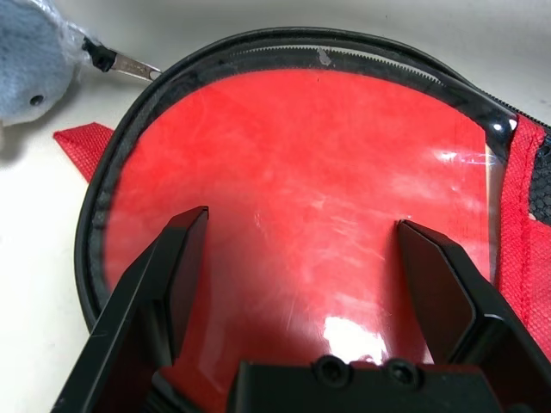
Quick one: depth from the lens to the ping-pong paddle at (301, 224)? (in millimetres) 127 millimetres
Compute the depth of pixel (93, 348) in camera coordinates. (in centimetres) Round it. 6 centimetres
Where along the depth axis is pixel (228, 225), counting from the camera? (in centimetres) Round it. 13 centimetres
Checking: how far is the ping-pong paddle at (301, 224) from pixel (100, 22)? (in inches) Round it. 7 inches
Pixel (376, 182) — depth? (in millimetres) 140 millimetres
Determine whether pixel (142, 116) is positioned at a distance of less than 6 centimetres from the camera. nope
